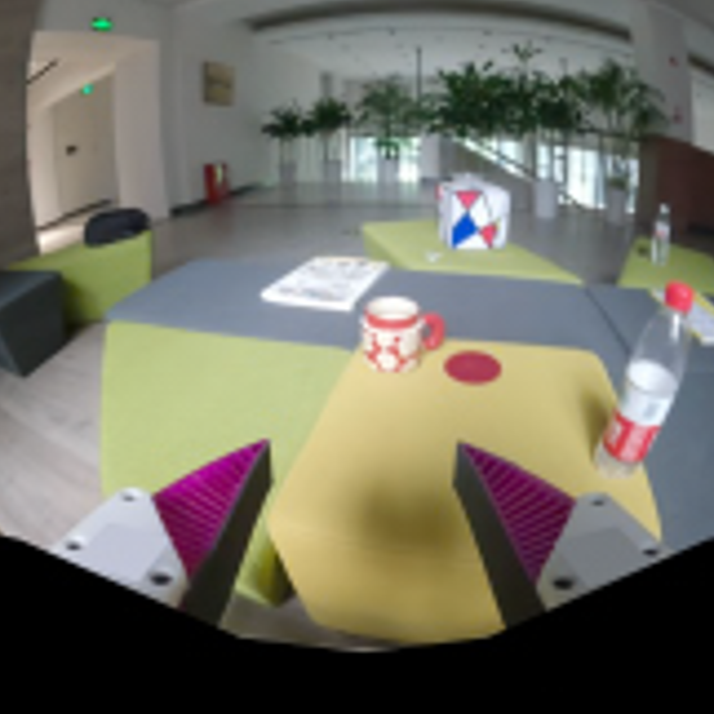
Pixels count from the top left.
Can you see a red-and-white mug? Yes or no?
yes
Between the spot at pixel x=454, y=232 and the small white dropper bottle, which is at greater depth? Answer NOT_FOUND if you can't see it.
NOT_FOUND
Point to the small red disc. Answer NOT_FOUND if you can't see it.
x=476, y=370
